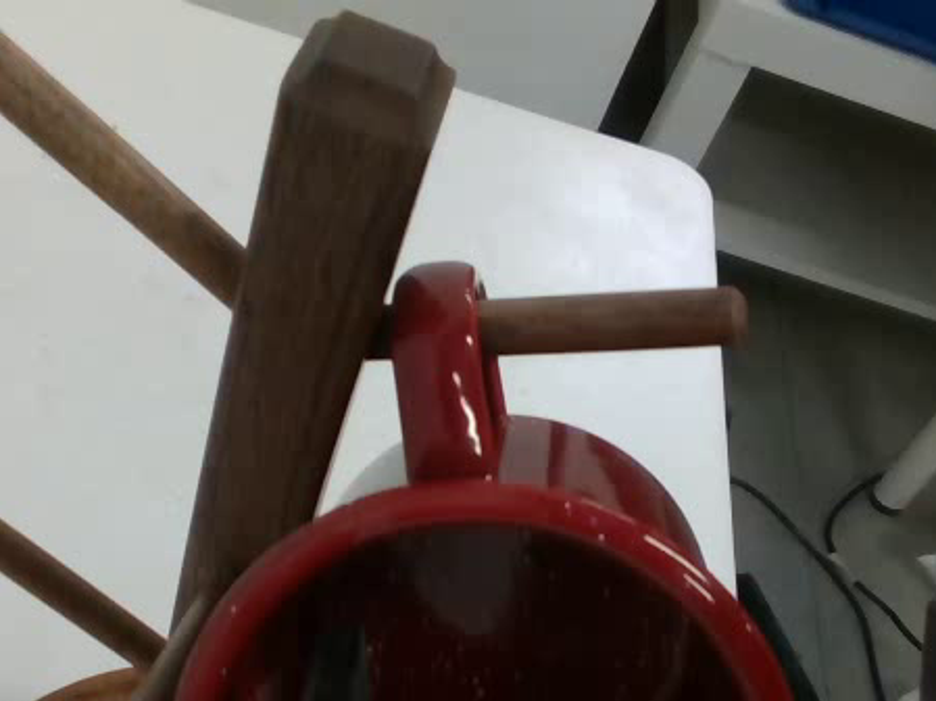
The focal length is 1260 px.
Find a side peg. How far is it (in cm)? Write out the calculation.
Pixel: (609, 324)
Edge pixels: (480, 329), (744, 315)
Size in the image = sqrt((744 - 480)**2 + (329 - 315)**2) = 264 px
Actual size ~ 4.2 cm
Distance from the camera = focal length * actual size / size in the image = 1260 * 4.2 / 264 = 20.0 cm
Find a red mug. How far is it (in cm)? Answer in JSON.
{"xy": [601, 624], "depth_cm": 25.9}
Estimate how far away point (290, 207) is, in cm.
18.8
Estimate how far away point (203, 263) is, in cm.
20.7
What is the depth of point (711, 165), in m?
1.311
